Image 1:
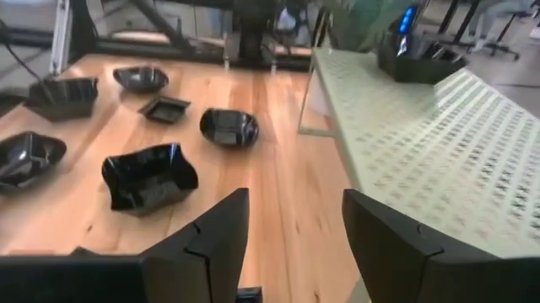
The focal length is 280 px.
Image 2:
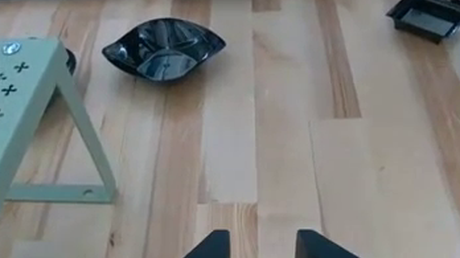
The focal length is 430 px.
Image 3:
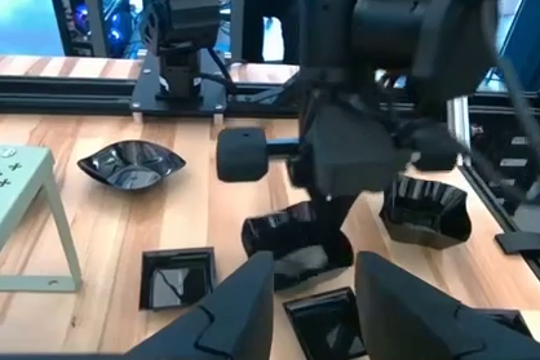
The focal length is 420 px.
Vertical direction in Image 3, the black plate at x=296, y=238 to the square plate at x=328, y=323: down.
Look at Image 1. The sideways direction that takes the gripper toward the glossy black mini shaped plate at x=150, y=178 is left.
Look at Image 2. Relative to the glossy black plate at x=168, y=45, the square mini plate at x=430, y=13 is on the right in the image.
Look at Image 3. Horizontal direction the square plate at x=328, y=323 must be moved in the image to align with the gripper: left.
